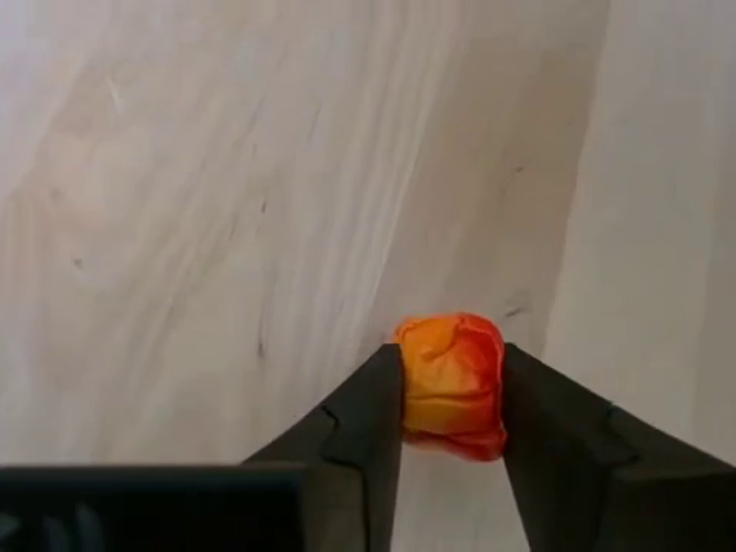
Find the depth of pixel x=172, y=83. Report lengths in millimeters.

139 mm.

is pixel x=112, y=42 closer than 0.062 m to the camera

No.

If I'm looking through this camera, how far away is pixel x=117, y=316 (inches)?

4.8 in.

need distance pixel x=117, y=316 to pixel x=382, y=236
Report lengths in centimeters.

6.8 cm.

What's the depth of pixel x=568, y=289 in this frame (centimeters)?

13.8 cm.

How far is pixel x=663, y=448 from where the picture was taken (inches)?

2.3 in.

